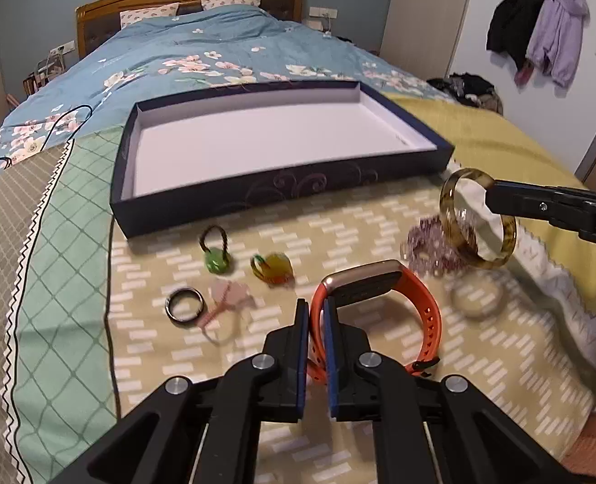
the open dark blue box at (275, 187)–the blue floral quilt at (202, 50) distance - 87 cm
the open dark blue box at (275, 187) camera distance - 20 cm
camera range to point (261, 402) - 6 cm
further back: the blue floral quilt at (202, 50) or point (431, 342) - the blue floral quilt at (202, 50)
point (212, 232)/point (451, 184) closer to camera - point (451, 184)
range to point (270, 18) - 143 cm
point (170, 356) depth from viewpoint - 12 cm
